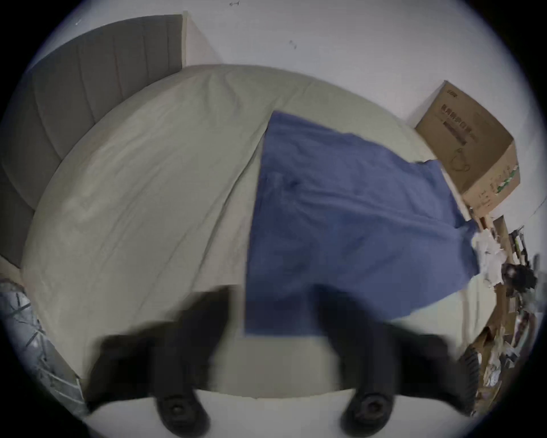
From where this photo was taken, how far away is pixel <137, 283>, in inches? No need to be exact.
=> Around 4 inches
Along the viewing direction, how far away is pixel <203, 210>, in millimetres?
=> Around 143 millimetres
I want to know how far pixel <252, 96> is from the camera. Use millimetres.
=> Around 292 millimetres
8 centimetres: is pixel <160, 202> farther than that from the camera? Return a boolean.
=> True
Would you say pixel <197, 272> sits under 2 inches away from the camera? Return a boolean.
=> False
